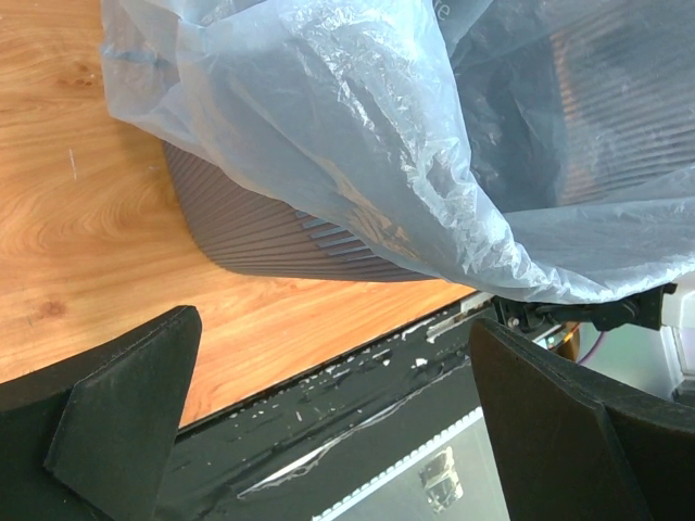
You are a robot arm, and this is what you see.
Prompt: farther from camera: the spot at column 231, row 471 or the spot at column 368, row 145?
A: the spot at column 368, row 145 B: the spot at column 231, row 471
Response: B

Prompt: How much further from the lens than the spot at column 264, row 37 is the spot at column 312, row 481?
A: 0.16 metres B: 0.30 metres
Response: B

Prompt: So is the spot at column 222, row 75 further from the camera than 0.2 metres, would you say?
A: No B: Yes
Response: A

